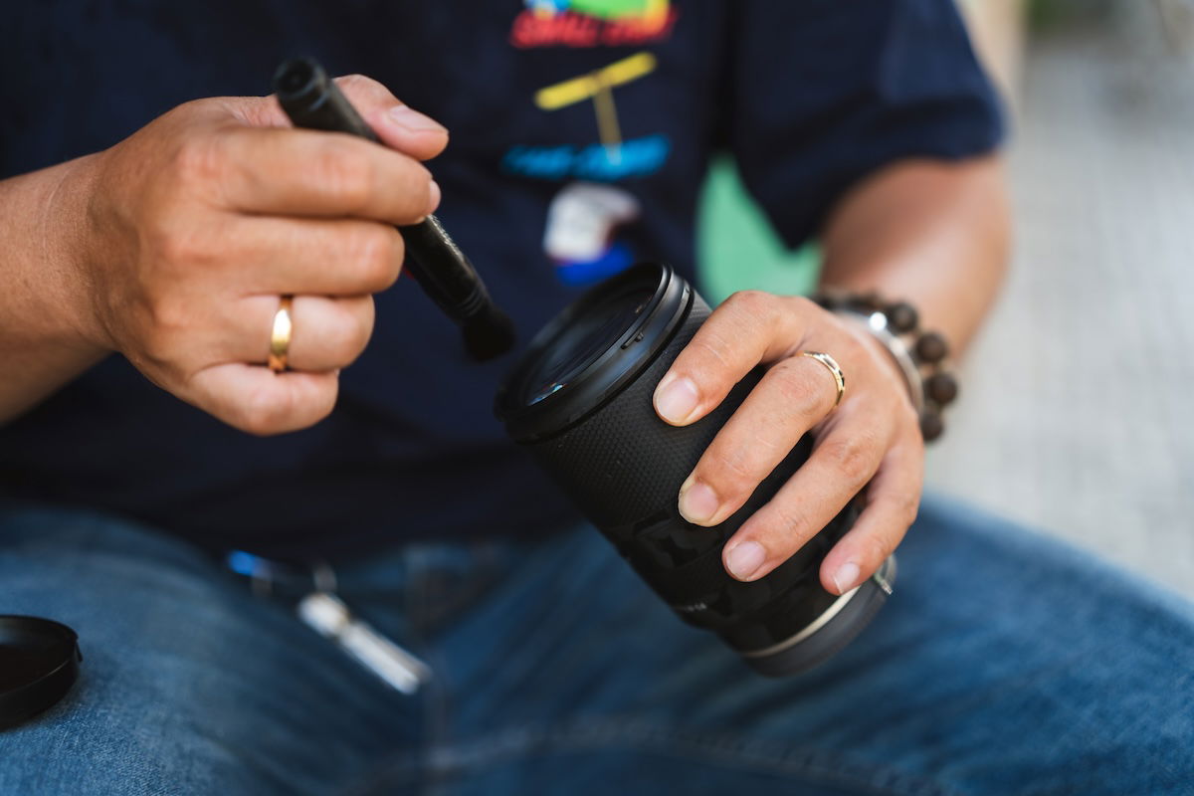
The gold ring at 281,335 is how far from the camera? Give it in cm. About 39.7 cm from the camera.
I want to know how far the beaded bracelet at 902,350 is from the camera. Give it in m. Roughly 0.521 m.
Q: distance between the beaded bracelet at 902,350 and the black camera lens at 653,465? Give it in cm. approx 13.5 cm
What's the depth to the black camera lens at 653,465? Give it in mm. Its depth is about 425 mm.
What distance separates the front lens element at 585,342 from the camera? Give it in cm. Its depth is about 46.0 cm.
